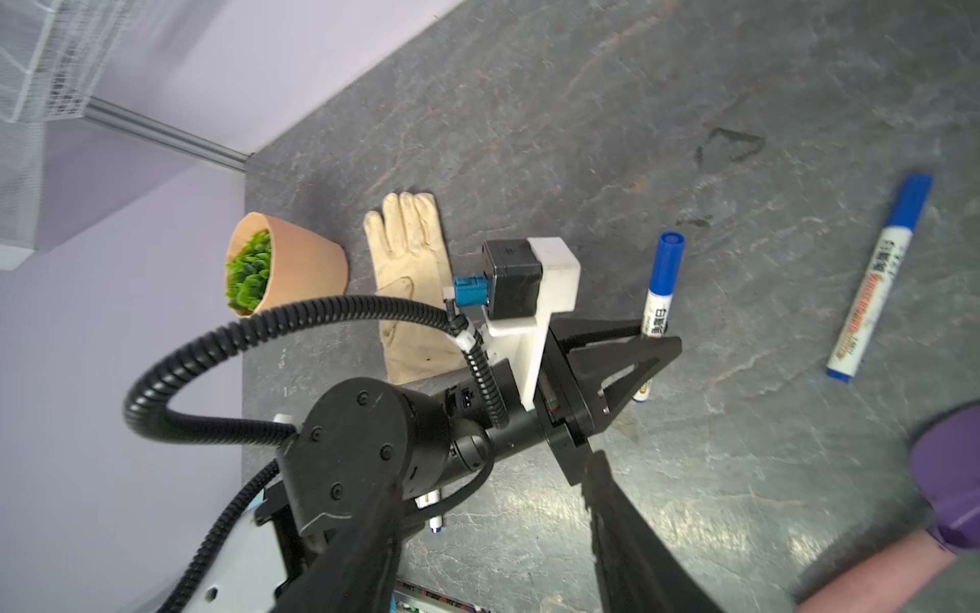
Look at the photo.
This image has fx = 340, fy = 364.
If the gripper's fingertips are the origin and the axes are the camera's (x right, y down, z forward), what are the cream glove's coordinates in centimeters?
(-11.5, -9.6, 37.1)
